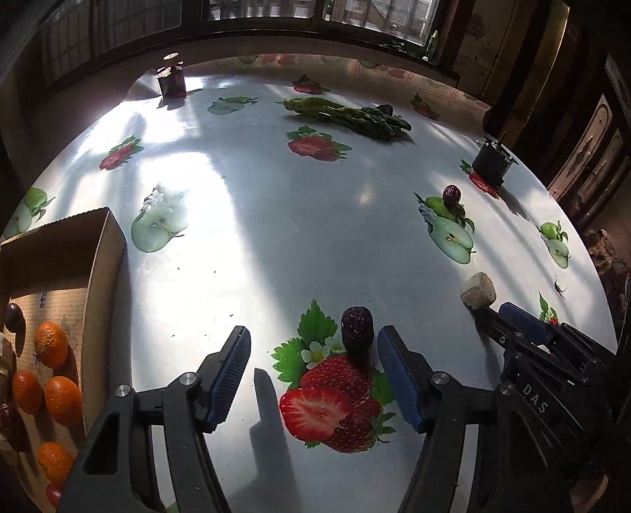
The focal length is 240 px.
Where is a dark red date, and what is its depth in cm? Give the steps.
Pixel: (357, 328)
Opposite edges: (341, 332), (373, 329)
Apparent size = √((373 - 341)² + (332 - 329)²) = 32 px
Physical size ≈ 1.8 cm
Distance from the camera = focal length · physical size / apparent size = 240 · 1.8 / 32 = 13.5 cm
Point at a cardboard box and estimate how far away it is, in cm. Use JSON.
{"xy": [107, 253], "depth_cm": 12.1}
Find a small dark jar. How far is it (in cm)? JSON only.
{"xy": [172, 81], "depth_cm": 32.4}
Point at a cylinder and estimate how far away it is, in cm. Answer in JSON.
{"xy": [492, 163], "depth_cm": 27.8}
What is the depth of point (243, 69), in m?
0.387
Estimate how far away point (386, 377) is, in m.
0.133
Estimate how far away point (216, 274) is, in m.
0.154
